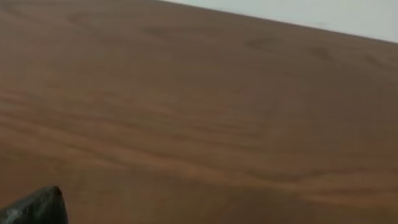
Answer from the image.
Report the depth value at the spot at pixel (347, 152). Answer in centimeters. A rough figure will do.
It's about 37cm away.
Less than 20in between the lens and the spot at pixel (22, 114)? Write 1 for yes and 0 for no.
1
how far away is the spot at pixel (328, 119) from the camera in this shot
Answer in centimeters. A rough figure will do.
Looks like 41cm.
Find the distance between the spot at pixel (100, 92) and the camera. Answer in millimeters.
I'd estimate 415mm.
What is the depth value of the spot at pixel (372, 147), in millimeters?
Close to 380mm.
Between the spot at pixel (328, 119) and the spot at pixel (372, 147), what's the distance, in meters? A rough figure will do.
I'd say 0.05m.
